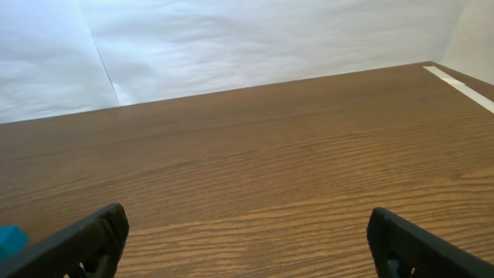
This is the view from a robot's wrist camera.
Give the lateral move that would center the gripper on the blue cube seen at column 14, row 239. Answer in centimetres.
Should be 27 centimetres left.
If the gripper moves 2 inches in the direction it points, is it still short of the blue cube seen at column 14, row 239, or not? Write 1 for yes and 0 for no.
1
